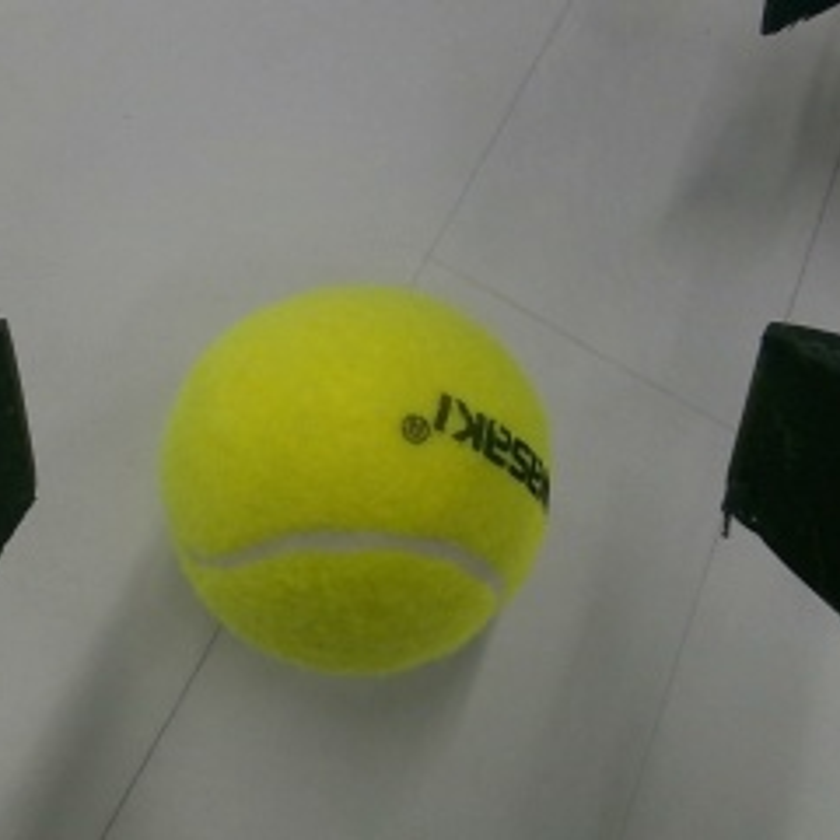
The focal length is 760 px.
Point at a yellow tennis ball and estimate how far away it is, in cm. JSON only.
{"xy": [355, 446], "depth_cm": 10.2}
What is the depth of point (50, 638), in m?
0.147
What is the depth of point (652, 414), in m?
0.189
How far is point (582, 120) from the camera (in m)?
0.217
